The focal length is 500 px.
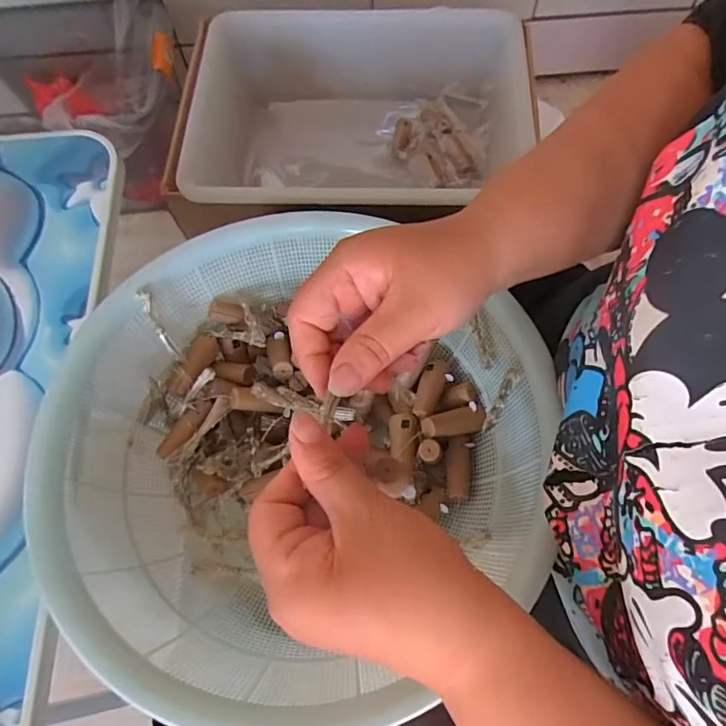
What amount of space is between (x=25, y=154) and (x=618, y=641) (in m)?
0.526

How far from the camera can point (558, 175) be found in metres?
0.274

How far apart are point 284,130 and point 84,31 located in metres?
0.557

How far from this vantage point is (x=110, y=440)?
14.26 inches

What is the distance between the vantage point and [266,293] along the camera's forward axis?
433mm

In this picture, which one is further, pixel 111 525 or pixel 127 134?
pixel 127 134

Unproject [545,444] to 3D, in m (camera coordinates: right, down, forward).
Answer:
(0.117, 0.052, 0.317)

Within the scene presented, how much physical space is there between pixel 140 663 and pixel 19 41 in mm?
1133

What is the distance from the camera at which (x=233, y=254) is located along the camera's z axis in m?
0.398

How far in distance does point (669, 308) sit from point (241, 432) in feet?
1.005

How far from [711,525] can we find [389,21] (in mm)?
667

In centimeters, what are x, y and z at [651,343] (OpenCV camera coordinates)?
(11.6, -0.7, 19.9)

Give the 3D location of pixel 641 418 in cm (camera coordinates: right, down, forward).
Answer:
(11.0, 2.2, 19.5)

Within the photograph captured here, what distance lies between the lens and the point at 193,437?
0.378 metres

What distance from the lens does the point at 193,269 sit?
38.8cm

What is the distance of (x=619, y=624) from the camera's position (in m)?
0.218

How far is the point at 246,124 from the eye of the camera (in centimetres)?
76.0

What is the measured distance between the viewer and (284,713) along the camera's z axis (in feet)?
0.842

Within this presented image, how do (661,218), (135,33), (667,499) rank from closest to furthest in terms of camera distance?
(667,499) < (661,218) < (135,33)

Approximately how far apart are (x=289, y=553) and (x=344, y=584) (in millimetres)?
26

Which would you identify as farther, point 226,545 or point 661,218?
point 226,545

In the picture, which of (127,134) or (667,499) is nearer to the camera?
(667,499)

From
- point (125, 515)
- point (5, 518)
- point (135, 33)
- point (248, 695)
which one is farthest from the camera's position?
point (135, 33)
